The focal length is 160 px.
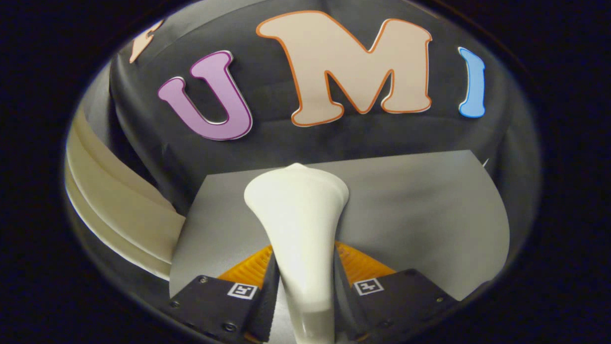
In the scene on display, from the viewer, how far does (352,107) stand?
33.4cm

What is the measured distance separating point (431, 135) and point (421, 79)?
0.22 meters

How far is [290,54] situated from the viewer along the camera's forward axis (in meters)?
0.23

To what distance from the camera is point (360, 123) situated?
0.37m

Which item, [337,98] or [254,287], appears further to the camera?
[337,98]

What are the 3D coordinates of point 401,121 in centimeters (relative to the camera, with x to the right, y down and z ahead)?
(26.0, -15.9, 35.4)

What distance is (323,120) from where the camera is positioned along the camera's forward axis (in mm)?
367

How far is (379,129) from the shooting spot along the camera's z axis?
38.3cm

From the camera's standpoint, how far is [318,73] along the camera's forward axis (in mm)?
267

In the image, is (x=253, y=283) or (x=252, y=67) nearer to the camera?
(x=253, y=283)

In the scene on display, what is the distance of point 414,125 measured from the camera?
359mm

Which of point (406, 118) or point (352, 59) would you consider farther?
point (406, 118)

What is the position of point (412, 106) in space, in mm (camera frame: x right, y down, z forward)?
(275, -196, 310)

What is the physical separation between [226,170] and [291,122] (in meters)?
0.30

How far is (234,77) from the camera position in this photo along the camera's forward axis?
263 millimetres

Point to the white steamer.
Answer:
[299, 215]

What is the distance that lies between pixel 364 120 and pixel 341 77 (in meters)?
0.14

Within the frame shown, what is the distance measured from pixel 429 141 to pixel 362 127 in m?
0.26
